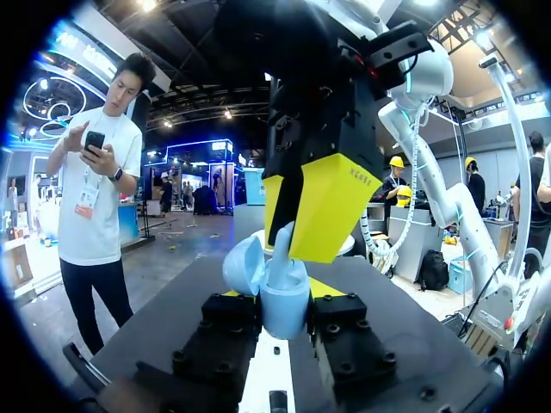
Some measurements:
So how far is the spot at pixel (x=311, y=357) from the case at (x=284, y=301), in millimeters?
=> 249 millimeters or so.
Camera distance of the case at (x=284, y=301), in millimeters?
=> I'd estimate 75 millimeters.
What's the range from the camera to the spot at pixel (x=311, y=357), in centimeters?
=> 22.0 centimeters.
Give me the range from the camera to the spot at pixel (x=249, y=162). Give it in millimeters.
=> Roughly 5854 millimeters from the viewpoint.
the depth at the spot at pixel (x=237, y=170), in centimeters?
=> Estimated at 588.3 centimeters.
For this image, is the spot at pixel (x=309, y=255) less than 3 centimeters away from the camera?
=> No
